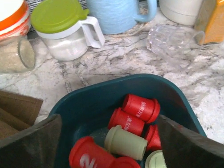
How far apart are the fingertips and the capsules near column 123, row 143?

Distance is 0.060 m.

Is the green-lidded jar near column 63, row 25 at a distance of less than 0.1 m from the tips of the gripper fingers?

no

